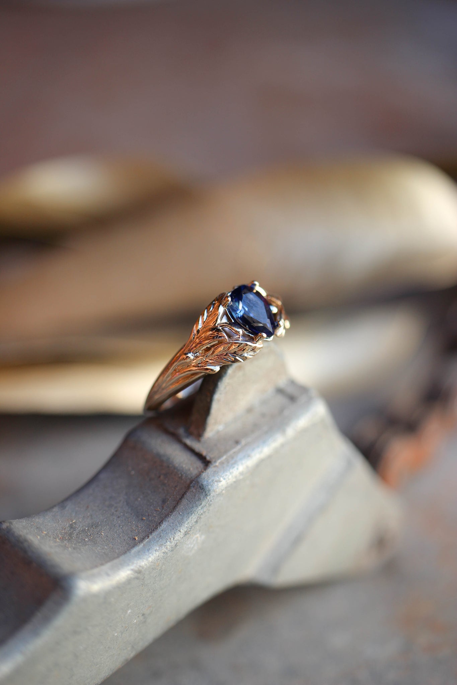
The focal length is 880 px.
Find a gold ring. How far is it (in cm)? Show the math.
Pixel: (221, 338)
Endpoints: (144, 405), (275, 296)
Size in the image = √((275 - 144)² + (405 - 296)²) = 170 px
True size ≈ 1.9 cm
Distance = focal length · true size / size in the image = 880 · 1.9 / 170 = 9.8 cm
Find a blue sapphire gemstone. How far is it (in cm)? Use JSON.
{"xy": [251, 311], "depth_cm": 9.8}
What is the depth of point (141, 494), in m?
0.11
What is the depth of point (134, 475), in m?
0.11
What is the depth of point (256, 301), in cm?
9.9
